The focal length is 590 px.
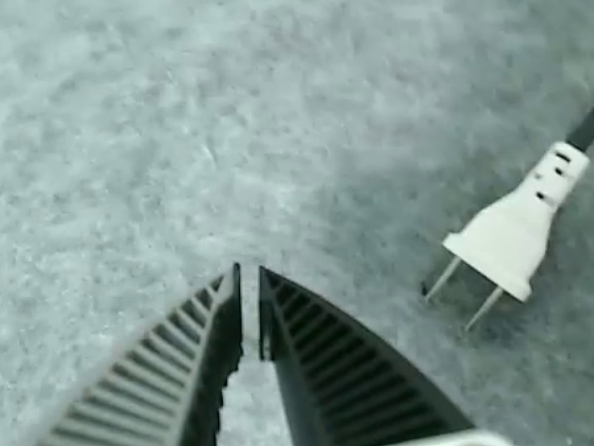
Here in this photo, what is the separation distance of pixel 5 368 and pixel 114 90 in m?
0.086

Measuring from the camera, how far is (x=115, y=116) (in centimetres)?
17.2

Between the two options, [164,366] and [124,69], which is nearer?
[164,366]

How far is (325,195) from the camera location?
0.156 m

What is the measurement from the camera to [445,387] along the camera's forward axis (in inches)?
5.80

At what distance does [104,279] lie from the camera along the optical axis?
0.171 metres

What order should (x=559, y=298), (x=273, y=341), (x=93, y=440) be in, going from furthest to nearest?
1. (x=559, y=298)
2. (x=273, y=341)
3. (x=93, y=440)

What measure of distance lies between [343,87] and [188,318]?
0.260 feet

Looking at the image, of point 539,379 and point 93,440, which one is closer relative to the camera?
point 93,440

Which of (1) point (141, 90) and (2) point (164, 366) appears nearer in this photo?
(2) point (164, 366)

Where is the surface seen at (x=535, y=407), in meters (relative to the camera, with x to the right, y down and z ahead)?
(0.056, 0.043, 0.142)

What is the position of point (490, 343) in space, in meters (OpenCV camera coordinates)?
(0.046, 0.029, 0.145)

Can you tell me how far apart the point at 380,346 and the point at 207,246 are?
7.9 cm

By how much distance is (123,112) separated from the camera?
0.563 feet

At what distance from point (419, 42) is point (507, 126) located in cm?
3.1

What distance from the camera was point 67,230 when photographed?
174mm

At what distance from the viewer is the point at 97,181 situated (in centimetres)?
17.3

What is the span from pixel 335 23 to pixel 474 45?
0.120 feet

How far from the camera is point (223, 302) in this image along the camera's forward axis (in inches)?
4.40

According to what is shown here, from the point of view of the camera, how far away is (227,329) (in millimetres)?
112

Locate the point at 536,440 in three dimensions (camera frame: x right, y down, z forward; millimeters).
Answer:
(56, 50, 142)

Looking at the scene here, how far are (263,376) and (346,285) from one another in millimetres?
33

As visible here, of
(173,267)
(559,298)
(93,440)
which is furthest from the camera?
(173,267)
